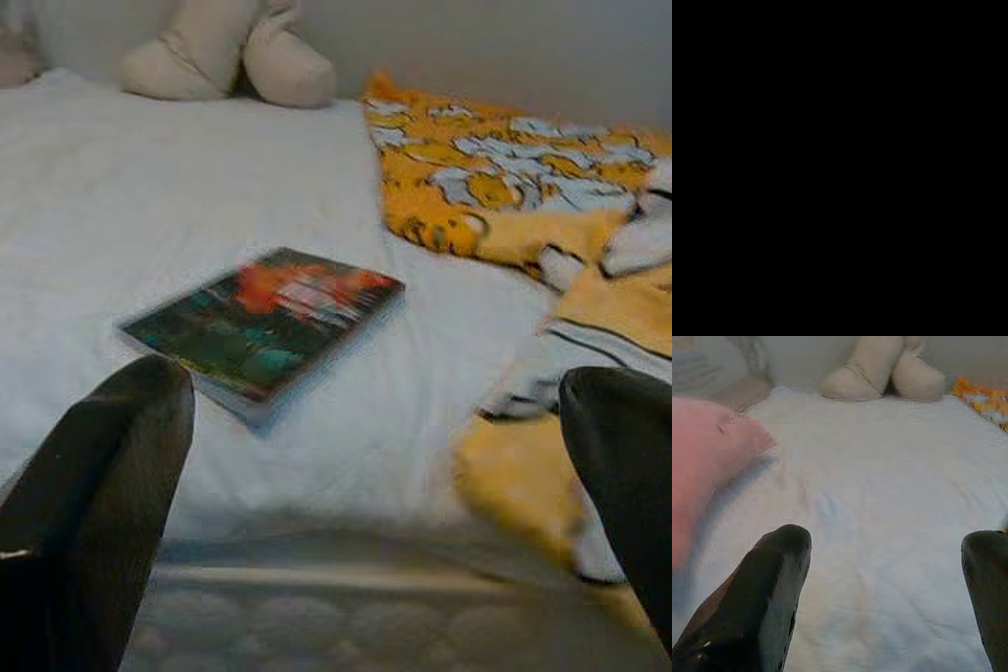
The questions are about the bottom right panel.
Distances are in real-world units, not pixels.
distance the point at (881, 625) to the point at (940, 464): 42.2 cm
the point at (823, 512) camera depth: 49.8 cm
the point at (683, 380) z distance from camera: 85.4 cm
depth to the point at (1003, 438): 84.1 cm
